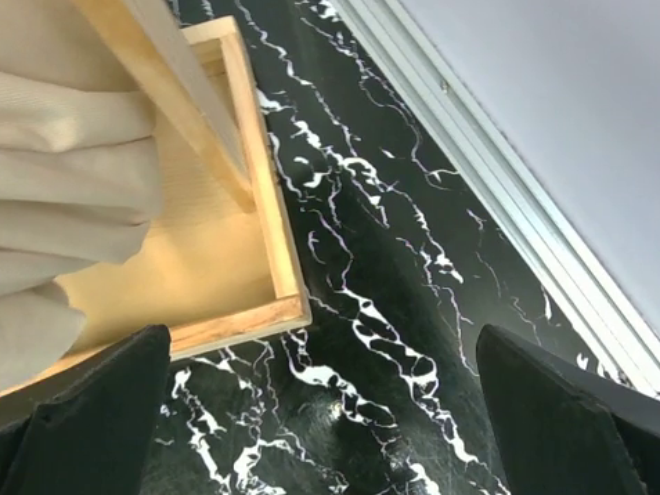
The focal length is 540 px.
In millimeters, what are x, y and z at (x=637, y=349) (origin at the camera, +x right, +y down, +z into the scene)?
(221, 73, 385)

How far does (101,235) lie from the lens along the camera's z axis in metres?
0.240

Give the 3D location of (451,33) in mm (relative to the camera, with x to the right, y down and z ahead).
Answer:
(97, -170, 437)

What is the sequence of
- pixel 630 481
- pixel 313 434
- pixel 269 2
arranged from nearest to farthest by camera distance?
pixel 630 481 < pixel 313 434 < pixel 269 2

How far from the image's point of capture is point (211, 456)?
0.393 meters

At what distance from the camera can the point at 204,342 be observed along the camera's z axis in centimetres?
36.1

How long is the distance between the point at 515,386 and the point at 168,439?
343mm

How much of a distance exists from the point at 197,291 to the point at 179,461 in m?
0.127

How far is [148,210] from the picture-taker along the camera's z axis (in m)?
0.269

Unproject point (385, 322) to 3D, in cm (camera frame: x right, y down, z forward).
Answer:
(4.2, 5.7, 40.7)

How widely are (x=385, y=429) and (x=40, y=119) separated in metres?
0.302

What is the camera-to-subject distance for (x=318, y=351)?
40.5 centimetres

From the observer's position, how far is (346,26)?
0.469 m

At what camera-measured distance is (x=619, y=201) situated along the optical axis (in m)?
0.358

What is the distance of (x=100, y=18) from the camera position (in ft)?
0.621

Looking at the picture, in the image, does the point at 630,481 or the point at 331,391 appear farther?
the point at 331,391

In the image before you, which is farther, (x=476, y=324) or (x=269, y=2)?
(x=269, y=2)

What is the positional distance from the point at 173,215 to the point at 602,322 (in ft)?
1.110

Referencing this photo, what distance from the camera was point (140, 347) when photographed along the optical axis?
0.413ft

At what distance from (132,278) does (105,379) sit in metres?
0.337

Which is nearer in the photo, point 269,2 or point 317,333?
point 317,333

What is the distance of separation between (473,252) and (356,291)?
9.5 centimetres

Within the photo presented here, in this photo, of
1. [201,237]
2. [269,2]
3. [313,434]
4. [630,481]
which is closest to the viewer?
[630,481]
